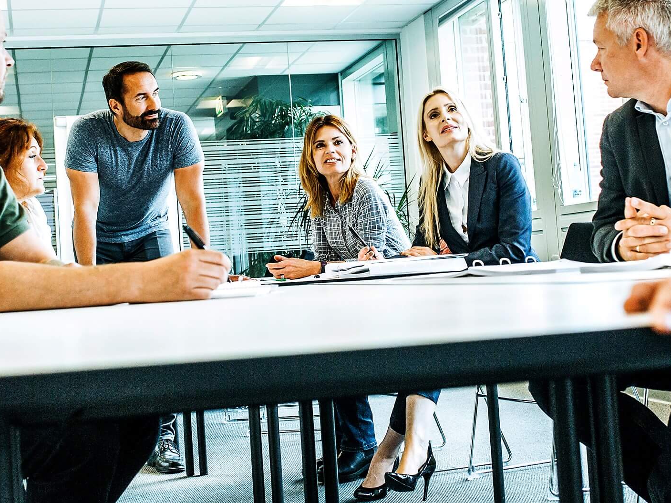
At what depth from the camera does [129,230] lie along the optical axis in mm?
3789

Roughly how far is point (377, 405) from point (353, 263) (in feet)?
8.75

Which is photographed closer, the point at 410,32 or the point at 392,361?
the point at 392,361

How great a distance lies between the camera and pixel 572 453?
2.44 ft

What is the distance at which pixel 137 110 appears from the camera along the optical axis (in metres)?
3.61

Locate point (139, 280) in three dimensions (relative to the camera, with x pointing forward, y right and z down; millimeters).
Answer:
(1336, -290, 42)

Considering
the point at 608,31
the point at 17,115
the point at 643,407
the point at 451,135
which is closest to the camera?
the point at 643,407

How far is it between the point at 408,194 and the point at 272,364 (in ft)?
23.6

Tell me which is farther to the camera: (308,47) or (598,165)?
(308,47)

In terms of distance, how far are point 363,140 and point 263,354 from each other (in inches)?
287

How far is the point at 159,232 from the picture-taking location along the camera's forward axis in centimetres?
384

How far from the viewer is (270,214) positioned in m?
7.44

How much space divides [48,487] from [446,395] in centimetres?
368

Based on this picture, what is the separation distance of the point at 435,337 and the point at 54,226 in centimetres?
706

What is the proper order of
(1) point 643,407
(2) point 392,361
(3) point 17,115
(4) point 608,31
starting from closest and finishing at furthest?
(2) point 392,361
(1) point 643,407
(4) point 608,31
(3) point 17,115

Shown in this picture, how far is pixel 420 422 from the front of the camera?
278 cm

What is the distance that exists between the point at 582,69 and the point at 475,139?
229 centimetres

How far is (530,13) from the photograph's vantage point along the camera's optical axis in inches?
223

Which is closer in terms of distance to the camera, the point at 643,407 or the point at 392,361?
the point at 392,361

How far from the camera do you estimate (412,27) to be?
7343 mm

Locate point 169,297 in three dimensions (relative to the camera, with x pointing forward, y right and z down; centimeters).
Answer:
(132, -24, 7)

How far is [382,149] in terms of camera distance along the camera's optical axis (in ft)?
25.1

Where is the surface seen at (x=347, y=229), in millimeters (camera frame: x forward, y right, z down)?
(3689, 49, -92)
